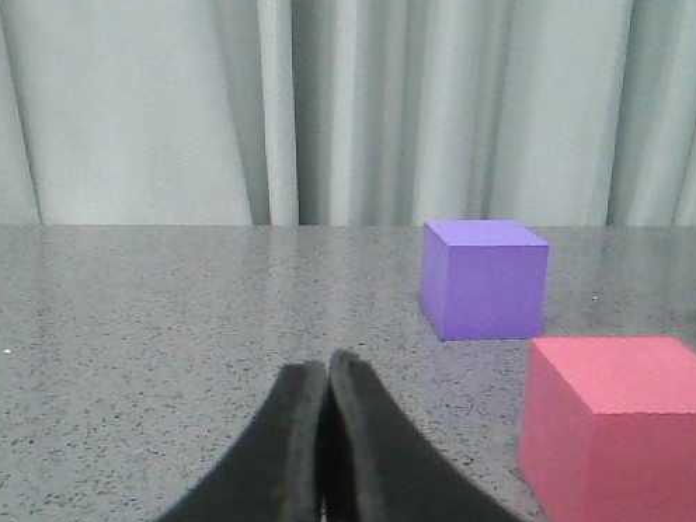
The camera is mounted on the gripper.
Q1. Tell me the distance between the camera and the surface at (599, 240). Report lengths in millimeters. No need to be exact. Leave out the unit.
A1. 645

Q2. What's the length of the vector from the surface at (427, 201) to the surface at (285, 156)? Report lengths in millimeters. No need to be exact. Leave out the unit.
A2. 148

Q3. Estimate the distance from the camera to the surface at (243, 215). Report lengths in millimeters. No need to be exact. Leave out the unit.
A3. 662

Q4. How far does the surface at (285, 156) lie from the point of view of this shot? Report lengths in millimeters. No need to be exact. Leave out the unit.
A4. 646

